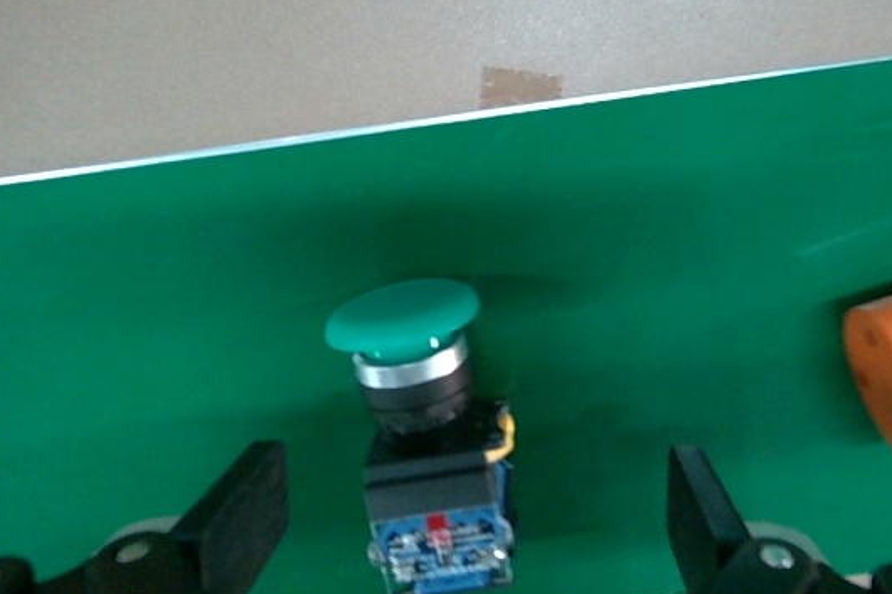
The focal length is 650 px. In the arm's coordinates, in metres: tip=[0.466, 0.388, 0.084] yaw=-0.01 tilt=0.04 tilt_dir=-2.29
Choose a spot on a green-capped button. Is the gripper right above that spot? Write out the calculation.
Green-capped button: at (424, 450)
Where the gripper would land: (483, 461)
Offset right in the picture ≈ -0.014 m
Offset up in the picture ≈ 0.005 m
Picture right, in the arm's axes = (cos(yaw), sin(yaw)) = (cos(-0.01), sin(-0.01)) = (1.000, -0.010)
Picture up, in the arm's axes = (-sin(yaw), cos(yaw)) = (0.010, 1.000)
Move = offset right × picture right + offset up × picture up = -0.014 × (1.000, -0.010) + 0.005 × (0.010, 1.000) = (-0.014, 0.005) m
New position = tip + move = (0.466, 0.388) + (-0.014, 0.005) = (0.452, 0.393) m
Distance to move = √((-0.014)² + 0.005²) = 0.015 m
Lined up (within 0.02 m)? 0.015 < 0.02, so yes
